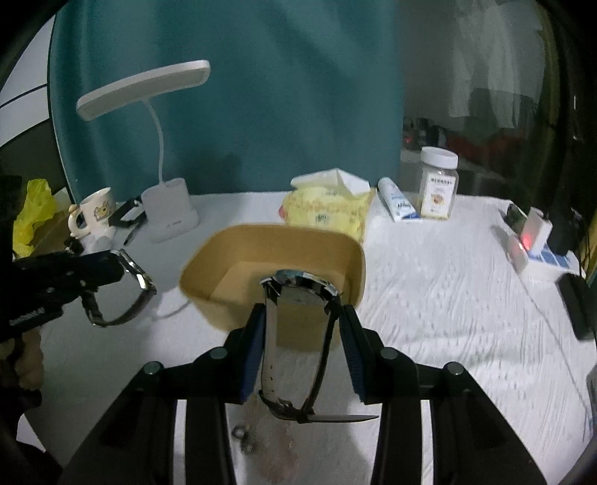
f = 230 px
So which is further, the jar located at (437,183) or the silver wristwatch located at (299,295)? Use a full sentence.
Of the jar located at (437,183) and the silver wristwatch located at (299,295), the one sitting further away is the jar.
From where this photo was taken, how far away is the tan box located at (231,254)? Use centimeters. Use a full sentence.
The tan box located at (231,254) appears at a camera distance of 27.1 cm.
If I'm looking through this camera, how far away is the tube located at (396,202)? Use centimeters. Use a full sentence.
From where the picture was taken, the tube located at (396,202) is about 35.9 cm away.
